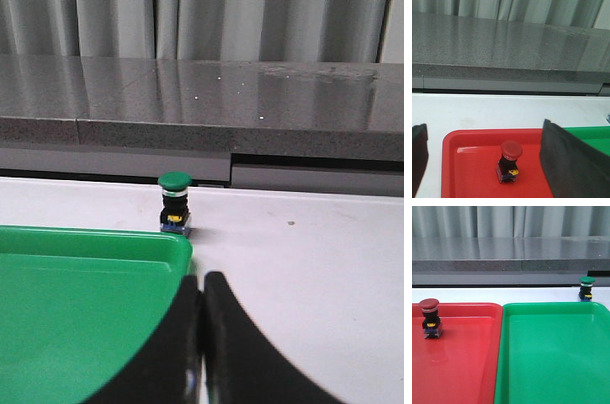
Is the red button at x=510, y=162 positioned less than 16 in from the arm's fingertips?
yes
